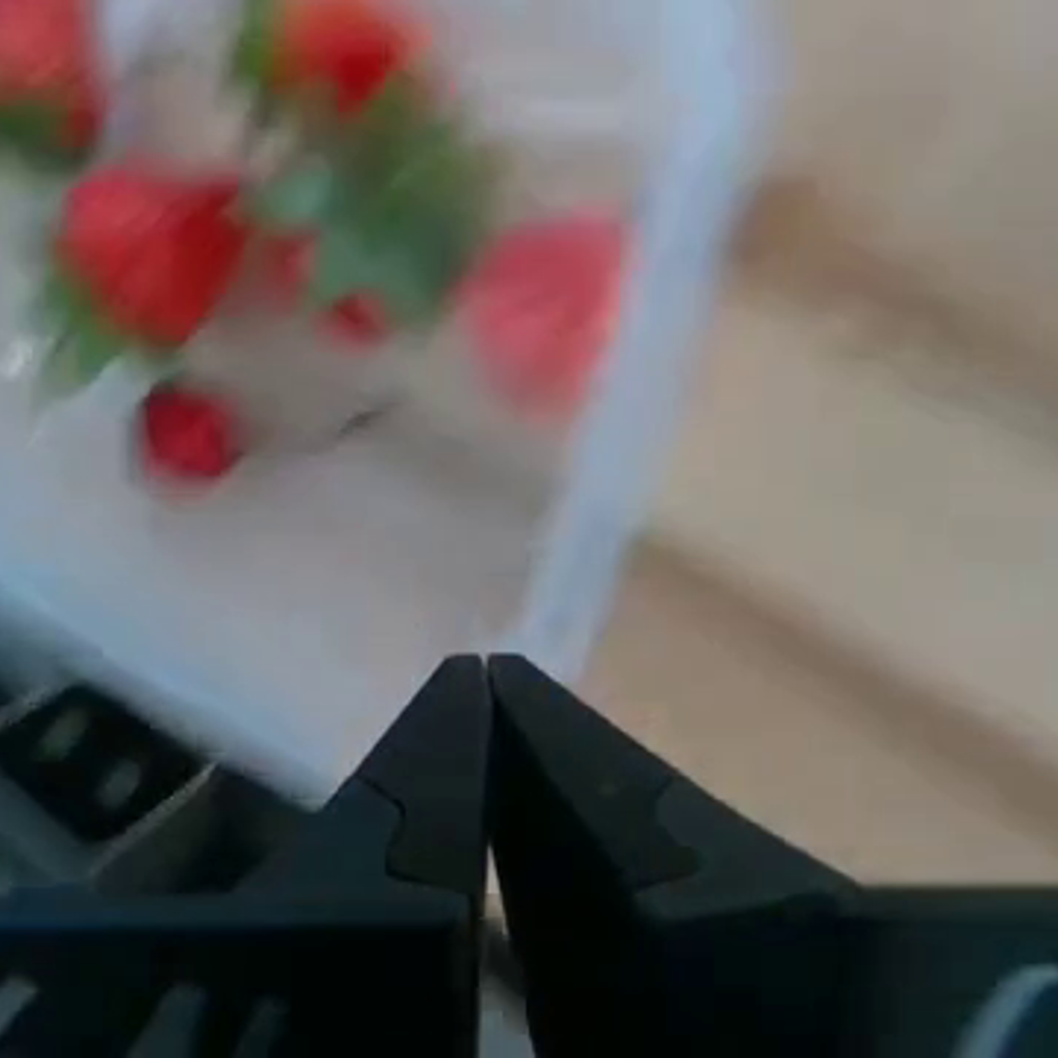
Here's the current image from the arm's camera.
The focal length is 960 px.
> How far is the red strawberry at pixel column 186, row 424 from where the picture was taken, in inches? Digits only.
8.0
> Hey, how wide's the red strawberry at pixel column 186, row 424, in inches? Digits only.
0.9
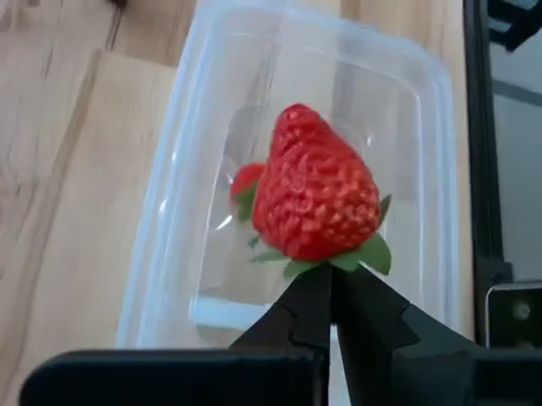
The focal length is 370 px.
> How far is the red strawberry at pixel column 315, row 207 from where the picture was taken, in inches? Digits only.
3.4
